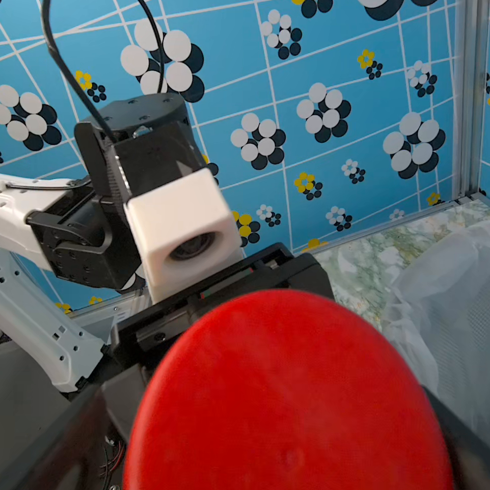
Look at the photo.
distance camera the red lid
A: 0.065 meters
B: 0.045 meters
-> A
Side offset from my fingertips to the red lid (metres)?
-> right: 0.007 meters
